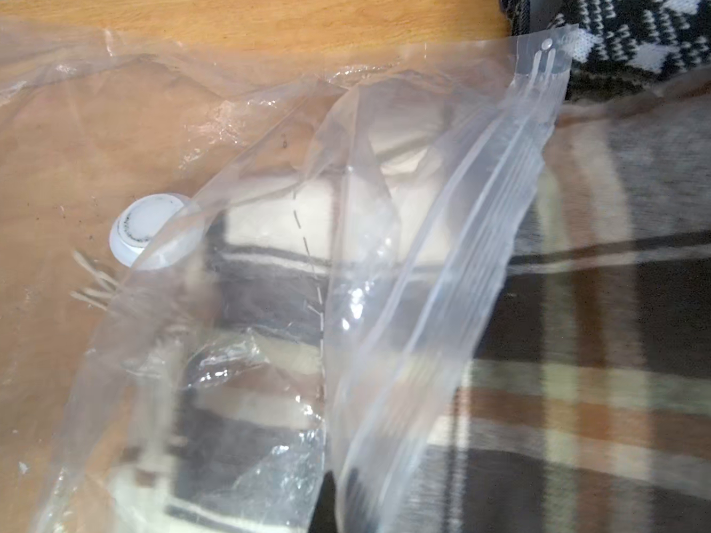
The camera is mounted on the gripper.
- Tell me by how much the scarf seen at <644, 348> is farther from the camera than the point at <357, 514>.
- With the point at <357, 514> set to zero depth, the scarf seen at <644, 348> sits at 0.055 m.
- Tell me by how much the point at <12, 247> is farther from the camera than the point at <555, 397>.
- With the point at <555, 397> set to zero depth, the point at <12, 247> sits at 0.087 m.
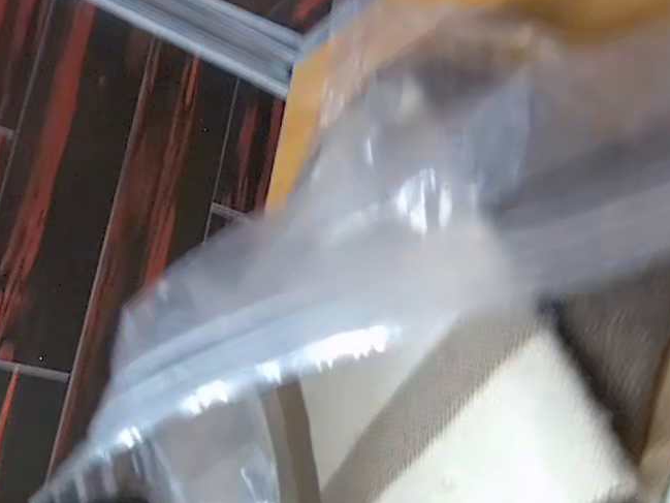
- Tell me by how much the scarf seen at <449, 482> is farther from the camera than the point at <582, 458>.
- With the point at <582, 458> set to zero depth, the scarf seen at <449, 482> sits at 0.046 m.
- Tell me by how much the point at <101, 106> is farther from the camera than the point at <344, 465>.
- With the point at <344, 465> set to zero depth, the point at <101, 106> sits at 0.541 m.
